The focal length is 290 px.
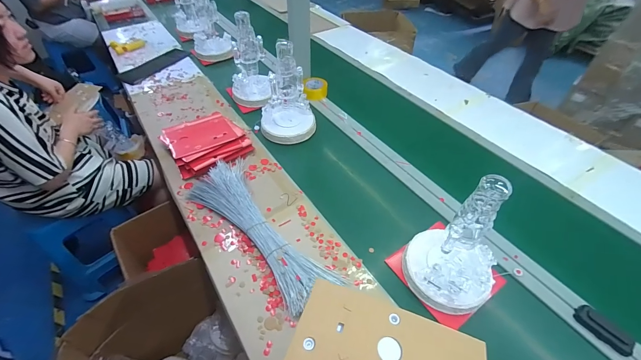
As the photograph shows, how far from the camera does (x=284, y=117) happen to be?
1112 mm

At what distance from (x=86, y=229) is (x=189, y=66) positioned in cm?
98.8

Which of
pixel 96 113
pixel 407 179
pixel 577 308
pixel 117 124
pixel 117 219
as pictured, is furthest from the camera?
pixel 117 124

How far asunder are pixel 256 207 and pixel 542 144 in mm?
1140

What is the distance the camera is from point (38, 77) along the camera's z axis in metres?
1.04

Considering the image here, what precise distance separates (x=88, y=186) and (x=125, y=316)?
50.9 cm

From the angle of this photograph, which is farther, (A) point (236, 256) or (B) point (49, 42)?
(B) point (49, 42)

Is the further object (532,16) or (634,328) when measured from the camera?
(532,16)

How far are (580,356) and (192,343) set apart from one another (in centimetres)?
123.4

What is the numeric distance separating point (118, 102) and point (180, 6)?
0.97 m

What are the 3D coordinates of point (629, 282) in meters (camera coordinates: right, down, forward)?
(1.059, 0.350, 0.983)

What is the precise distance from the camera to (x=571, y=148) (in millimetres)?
1095

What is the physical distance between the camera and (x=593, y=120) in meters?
2.10

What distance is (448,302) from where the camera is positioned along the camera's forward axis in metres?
0.67

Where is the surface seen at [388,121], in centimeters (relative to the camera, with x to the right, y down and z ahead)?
(31.7, -27.4, 134.3)

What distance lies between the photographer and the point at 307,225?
2.762 feet

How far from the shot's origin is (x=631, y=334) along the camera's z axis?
1043mm

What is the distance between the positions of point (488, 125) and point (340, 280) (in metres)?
1.00

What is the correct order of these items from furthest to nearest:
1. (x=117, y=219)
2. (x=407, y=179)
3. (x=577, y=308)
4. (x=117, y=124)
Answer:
(x=117, y=124), (x=117, y=219), (x=407, y=179), (x=577, y=308)

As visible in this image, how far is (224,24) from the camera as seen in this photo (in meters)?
1.66

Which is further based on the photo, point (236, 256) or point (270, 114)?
point (270, 114)

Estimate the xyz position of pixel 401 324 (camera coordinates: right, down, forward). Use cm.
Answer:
(10.1, 18.1, 35.9)

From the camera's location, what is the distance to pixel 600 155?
41.00 inches
